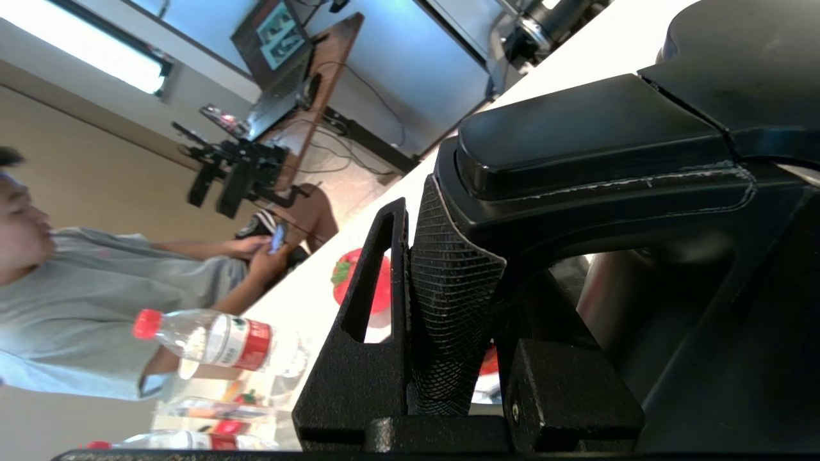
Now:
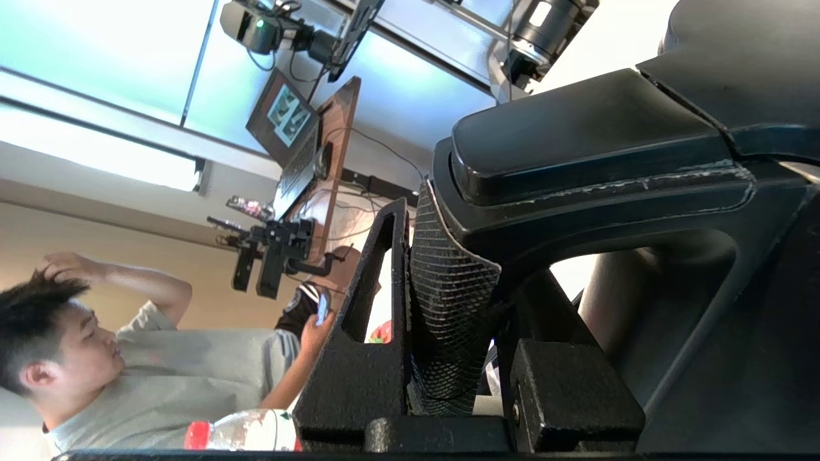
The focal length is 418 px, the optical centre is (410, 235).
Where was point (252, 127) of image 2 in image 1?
[238, 39]
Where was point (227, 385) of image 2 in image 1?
[170, 291]
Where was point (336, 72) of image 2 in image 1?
[339, 3]
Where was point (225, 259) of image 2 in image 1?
[180, 173]
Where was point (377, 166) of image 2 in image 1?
[358, 111]
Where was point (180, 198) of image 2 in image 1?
[139, 98]
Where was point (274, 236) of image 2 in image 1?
[243, 156]
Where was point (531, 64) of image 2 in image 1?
[531, 48]
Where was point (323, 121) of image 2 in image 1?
[316, 51]
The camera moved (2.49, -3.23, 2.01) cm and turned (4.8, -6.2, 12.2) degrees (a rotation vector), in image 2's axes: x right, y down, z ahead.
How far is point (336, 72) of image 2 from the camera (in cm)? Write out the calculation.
Match in image 1: (339, 3)
Lens distortion: small
With the camera's turn undone = (339, 3) rotated by (-4.8, 6.2, -12.2) degrees = (345, 64)
Disparity in x = 345 - 336 = 9 px, too small to triangulate
Depth ~ 122.0 cm
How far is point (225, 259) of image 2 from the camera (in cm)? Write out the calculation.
Match in image 1: (180, 173)
Lens distortion: small
With the camera's turn undone = (180, 173) rotated by (-4.8, 6.2, -12.2) degrees = (233, 253)
Disparity in x = 233 - 225 = 8 px, too small to triangulate
Depth ~ 289.0 cm
